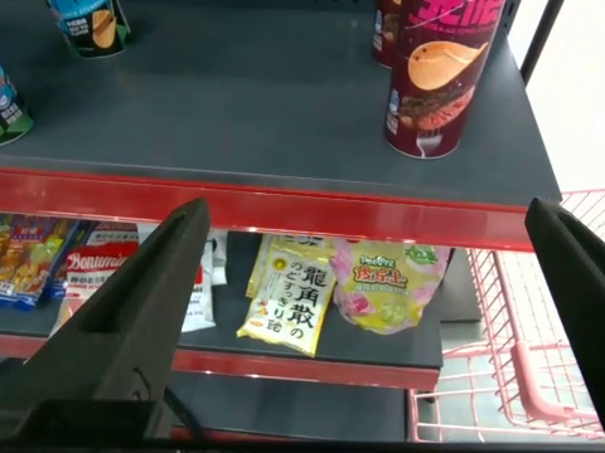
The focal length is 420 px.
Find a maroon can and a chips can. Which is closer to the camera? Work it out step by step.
Maroon can: pixel (445, 35), depth ≈ 26.1 cm
Chips can: pixel (92, 24), depth ≈ 40.7 cm
Compare the depths: 26.1 < 40.7
Closer: maroon can
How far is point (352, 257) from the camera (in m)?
0.60
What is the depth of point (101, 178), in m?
0.34
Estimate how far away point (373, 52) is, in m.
0.44
